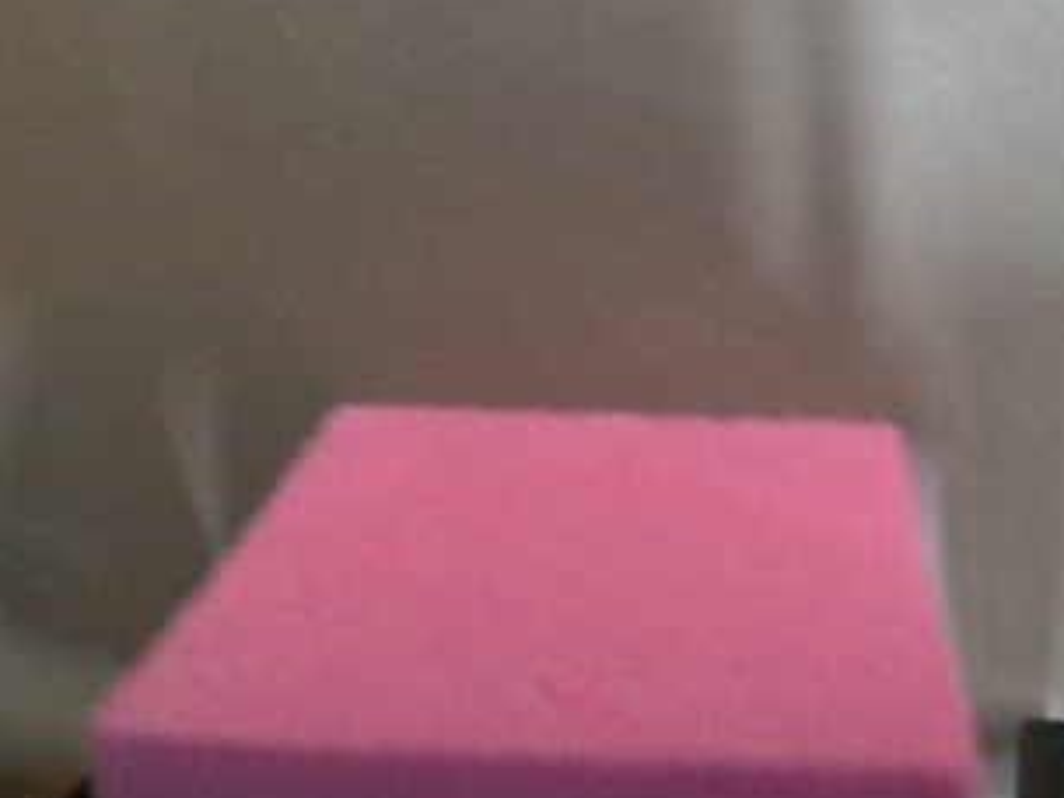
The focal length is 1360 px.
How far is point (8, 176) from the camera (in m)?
0.140
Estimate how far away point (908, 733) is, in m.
0.101
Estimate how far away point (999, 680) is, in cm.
15.1
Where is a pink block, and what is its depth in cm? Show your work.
Location: (544, 768)
Endpoints: (99, 756), (971, 756)
Apparent span = 971 − 99 = 872 px
Real span ≈ 6.5 cm
Depth = focal length × real span / apparent span = 1360 × 6.5 / 872 = 10.1 cm
